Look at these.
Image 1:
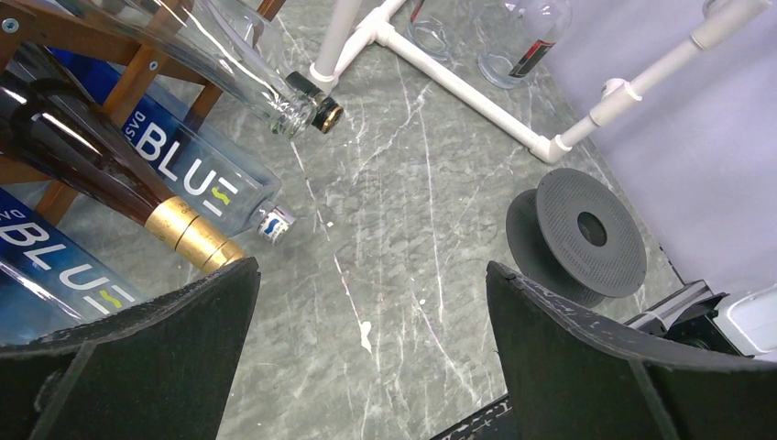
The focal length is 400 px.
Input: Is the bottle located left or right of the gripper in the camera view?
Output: left
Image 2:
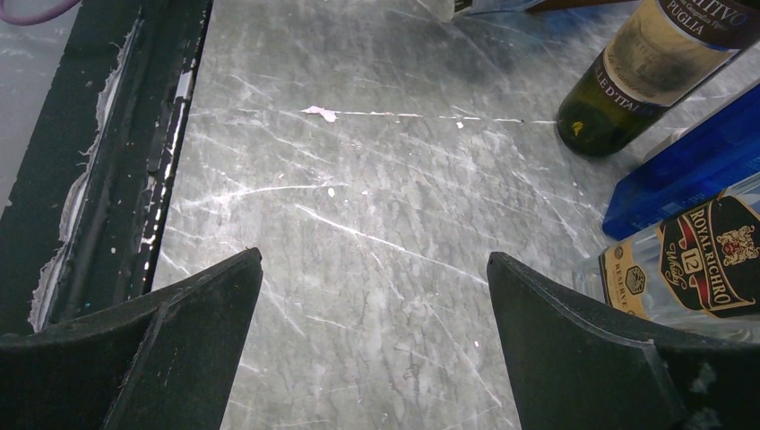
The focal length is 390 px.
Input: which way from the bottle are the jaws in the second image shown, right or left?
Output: left
